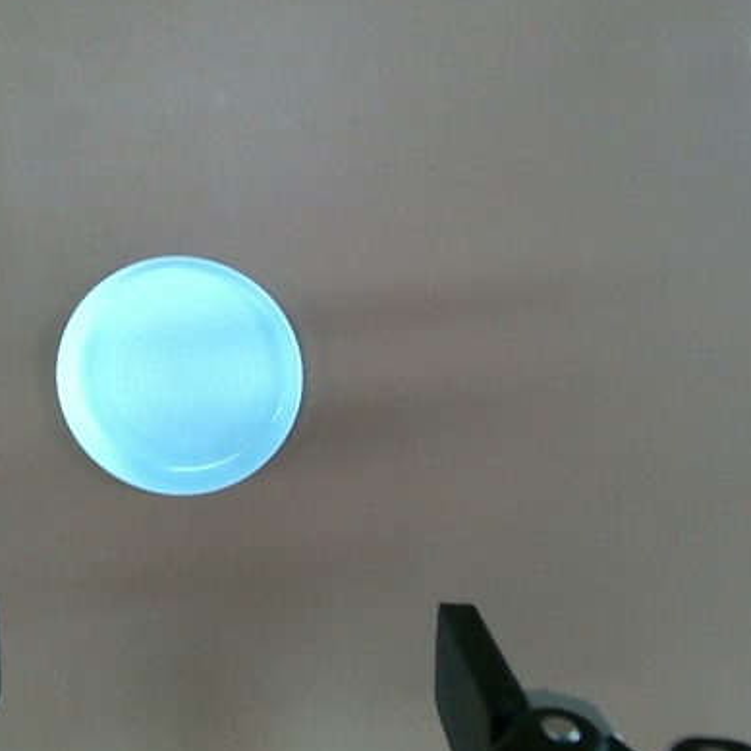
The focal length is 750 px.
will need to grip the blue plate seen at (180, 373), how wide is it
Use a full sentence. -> Width-wise, the blue plate seen at (180, 373) comes in at 7.3 inches.
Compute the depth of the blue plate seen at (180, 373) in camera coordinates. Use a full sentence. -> The picture puts the blue plate seen at (180, 373) at a depth of 22.8 inches.
